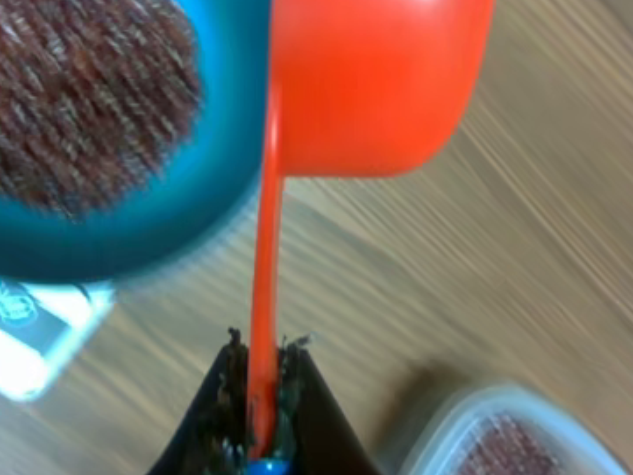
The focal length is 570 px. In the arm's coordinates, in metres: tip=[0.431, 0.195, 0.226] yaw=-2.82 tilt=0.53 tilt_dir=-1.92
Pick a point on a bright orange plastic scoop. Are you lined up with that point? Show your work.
Bright orange plastic scoop: at (388, 14)
Going straight down, the gripper lands at: (159, 248)
Error right in the picture ≈ 0.015 m
Error up in the picture ≈ 0.059 m
Picture right, in the arm's axes = (cos(yaw), sin(yaw)) = (cos(-2.82), sin(-2.82)) = (-0.949, -0.316)
Picture up, in the arm's axes = (-sin(yaw), cos(yaw)) = (0.316, -0.949)
Move = error right × picture right + error up × picture up = 0.015 × (-0.949, -0.316) + 0.059 × (0.316, -0.949) = (0.004, -0.061) m
Goal = tip + move = (0.431, 0.195) + (0.004, -0.061) = (0.435, 0.134) m
Length of the move = √(0.004² + (-0.061)²) = 0.061 m
Lined up (within 0.02 m)? 0.061 ≥ 0.02, so no
